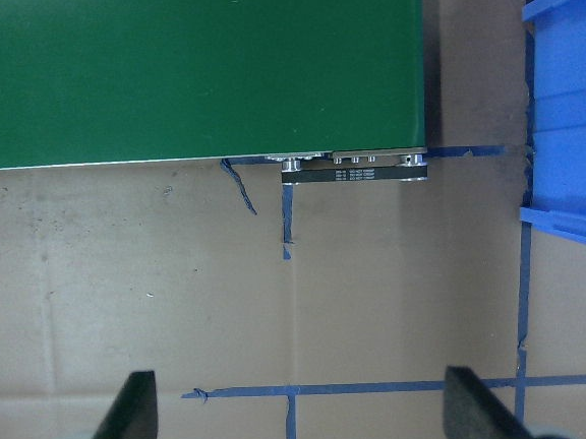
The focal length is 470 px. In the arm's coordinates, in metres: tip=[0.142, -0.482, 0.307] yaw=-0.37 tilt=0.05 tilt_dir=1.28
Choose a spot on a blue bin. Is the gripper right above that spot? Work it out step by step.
Blue bin: pixel (558, 11)
Spot straight below the gripper: (277, 253)
Error right in the picture ~ 0.241 m
Error up in the picture ~ 0.214 m
Picture right, in the arm's axes = (cos(yaw), sin(yaw)) = (cos(-0.37), sin(-0.37)) = (0.932, -0.362)
Picture up, in the arm's axes = (-sin(yaw), cos(yaw)) = (0.362, 0.932)
Move = error right * picture right + error up * picture up = 0.241 * (0.932, -0.362) + 0.214 * (0.362, 0.932) = (0.302, 0.112) m
Goal = tip + move = (0.142, -0.482) + (0.302, 0.112) = (0.444, -0.370) m
Length of the move = sqrt(0.302**2 + 0.112**2) = 0.322 m
Lined up (within 0.02 m)? 0.322 >= 0.02, so no
